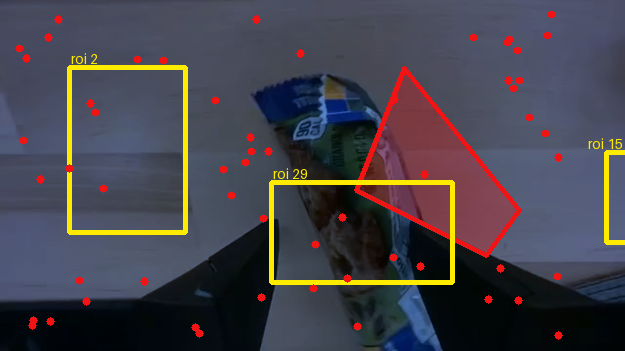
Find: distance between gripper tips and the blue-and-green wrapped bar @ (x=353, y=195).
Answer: 3.2 cm
